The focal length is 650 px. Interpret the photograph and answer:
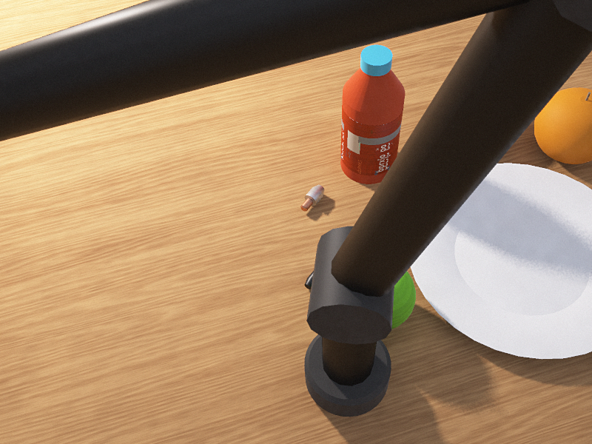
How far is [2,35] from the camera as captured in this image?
35.69 inches

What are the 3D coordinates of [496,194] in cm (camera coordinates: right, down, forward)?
(21.7, -3.0, 70.2)

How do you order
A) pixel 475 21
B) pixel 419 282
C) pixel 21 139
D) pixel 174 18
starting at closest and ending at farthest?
pixel 174 18, pixel 419 282, pixel 21 139, pixel 475 21

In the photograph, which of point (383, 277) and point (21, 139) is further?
point (21, 139)

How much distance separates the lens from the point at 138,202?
28.50 inches

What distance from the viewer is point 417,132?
326 mm

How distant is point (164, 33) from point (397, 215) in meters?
0.157

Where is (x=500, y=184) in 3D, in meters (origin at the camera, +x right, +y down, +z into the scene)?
(0.222, -0.041, 0.706)

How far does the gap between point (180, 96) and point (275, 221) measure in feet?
0.765

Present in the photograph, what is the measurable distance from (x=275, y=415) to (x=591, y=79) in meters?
0.571

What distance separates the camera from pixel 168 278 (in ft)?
2.180

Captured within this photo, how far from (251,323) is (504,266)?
0.259 metres

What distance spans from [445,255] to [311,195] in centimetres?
15.5

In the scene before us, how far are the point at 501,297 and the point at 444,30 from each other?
1.348ft

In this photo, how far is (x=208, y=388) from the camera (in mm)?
594

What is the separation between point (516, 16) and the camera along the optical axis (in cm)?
25.2

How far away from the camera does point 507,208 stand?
0.695 m

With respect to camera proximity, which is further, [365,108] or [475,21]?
[475,21]

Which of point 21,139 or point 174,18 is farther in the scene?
point 21,139

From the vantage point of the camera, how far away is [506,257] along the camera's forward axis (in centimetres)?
66.0

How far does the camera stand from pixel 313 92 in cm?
81.7

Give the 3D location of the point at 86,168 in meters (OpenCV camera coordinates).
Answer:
(-0.244, -0.062, 0.756)

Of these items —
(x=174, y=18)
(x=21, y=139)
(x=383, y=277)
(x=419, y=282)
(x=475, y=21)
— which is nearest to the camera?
(x=174, y=18)
